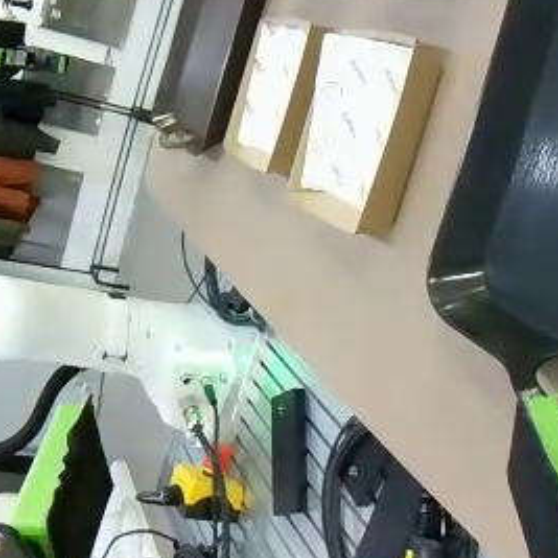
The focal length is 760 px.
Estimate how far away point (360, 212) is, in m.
0.562
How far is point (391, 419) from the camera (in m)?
0.492
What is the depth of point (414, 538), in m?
0.601
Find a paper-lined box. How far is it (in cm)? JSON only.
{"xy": [272, 105], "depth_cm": 74.4}
